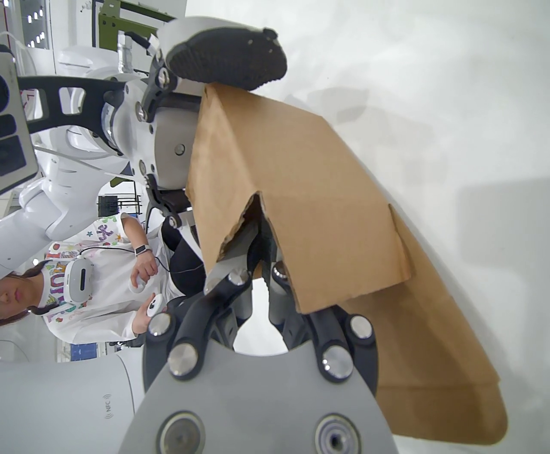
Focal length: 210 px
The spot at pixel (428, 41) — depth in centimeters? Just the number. 8.6
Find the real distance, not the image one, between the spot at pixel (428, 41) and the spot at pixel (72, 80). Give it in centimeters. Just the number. 21.9
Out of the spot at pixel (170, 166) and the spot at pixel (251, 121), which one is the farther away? spot at pixel (170, 166)
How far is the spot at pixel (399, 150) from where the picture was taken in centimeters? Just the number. 10.4
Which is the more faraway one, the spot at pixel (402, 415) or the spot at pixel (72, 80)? spot at pixel (72, 80)
